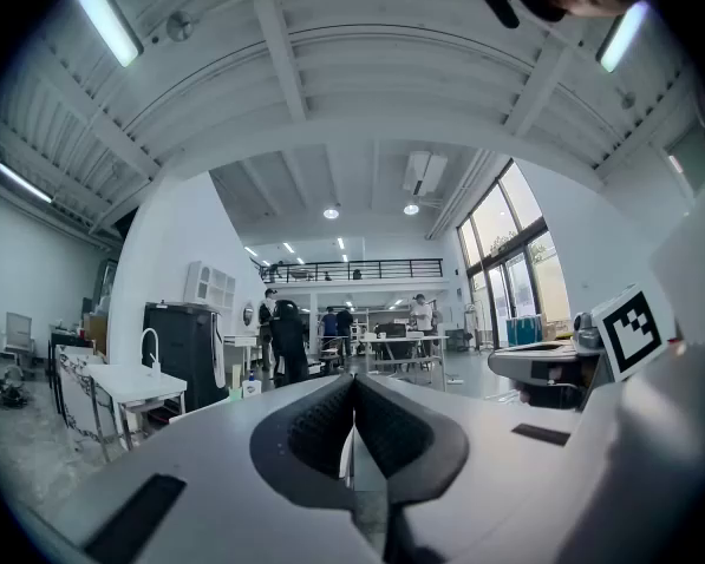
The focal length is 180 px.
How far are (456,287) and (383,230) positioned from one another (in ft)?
11.98

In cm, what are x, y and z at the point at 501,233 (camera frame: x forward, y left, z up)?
(382.0, -390.5, 130.6)

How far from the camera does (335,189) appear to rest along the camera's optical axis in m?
6.39

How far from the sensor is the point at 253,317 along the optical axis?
13.530 feet

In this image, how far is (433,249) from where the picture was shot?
23.410 ft

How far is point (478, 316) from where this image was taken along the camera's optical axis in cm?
487.5

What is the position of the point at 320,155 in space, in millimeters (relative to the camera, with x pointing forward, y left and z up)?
(5114, 1038, 4188)

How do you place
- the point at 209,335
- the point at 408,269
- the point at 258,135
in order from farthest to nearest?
the point at 408,269
the point at 209,335
the point at 258,135

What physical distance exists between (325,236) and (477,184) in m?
5.86

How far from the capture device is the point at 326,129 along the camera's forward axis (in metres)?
1.16

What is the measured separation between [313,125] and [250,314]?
13.735 feet

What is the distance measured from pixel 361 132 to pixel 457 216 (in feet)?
19.32

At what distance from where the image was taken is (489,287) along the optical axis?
442.3cm

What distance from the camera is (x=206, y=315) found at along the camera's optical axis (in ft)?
4.50

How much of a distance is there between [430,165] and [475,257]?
320.6cm

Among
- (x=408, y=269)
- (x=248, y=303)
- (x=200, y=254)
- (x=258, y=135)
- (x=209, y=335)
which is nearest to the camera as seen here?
(x=258, y=135)

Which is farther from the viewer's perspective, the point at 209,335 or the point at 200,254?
the point at 200,254

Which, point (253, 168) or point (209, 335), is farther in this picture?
point (253, 168)

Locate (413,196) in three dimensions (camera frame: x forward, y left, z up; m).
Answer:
(6.331, -2.371, 3.320)

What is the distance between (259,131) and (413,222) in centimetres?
711.8

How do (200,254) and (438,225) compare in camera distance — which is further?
(438,225)

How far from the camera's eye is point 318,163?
17.727 feet

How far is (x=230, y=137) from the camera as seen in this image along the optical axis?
1136mm
